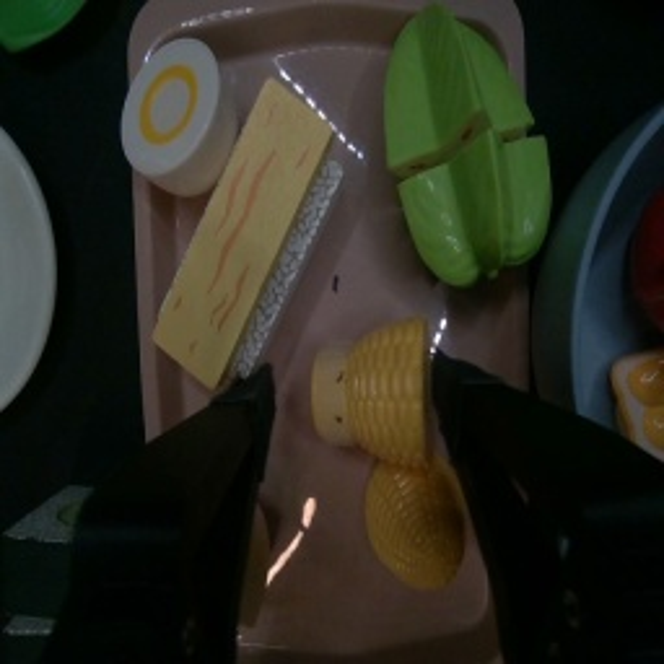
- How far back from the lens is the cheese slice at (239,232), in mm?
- 143 millimetres
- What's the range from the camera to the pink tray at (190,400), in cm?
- 17.6 centimetres
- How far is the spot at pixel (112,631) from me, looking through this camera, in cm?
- 6.6 centimetres
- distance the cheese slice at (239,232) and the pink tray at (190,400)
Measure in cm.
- 6.6 centimetres
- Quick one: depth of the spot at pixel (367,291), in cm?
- 17.5 centimetres
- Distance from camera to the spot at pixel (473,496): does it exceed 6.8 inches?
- no
